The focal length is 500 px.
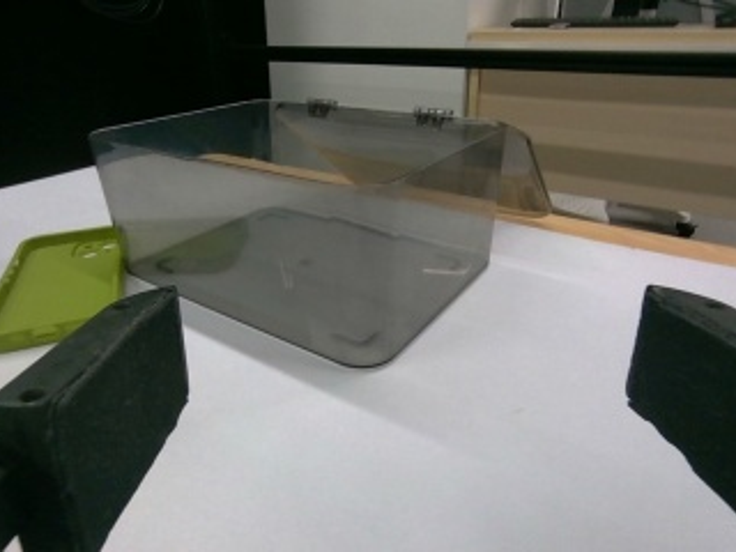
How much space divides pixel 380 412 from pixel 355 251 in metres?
0.075

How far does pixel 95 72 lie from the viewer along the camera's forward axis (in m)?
0.993

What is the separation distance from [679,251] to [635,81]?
41.15 inches

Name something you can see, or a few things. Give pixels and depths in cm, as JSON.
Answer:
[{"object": "smoky box", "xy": [302, 247], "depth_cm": 23.7}]

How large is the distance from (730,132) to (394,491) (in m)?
1.346

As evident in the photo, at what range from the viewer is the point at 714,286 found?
12.93 inches

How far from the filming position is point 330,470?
0.201m

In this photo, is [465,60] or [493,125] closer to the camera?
[493,125]

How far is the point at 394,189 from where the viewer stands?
0.218 metres

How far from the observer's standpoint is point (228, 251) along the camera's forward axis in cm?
27.2

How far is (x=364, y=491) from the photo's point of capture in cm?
19.2

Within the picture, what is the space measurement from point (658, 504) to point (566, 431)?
0.141ft

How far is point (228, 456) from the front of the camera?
0.684 ft

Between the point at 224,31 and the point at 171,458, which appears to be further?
the point at 224,31

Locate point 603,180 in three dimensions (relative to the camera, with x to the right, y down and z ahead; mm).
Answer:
(649, -263, 1378)

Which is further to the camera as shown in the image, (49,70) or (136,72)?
(136,72)

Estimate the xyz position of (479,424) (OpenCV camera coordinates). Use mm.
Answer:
(50, 66, 222)

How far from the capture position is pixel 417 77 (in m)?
1.497
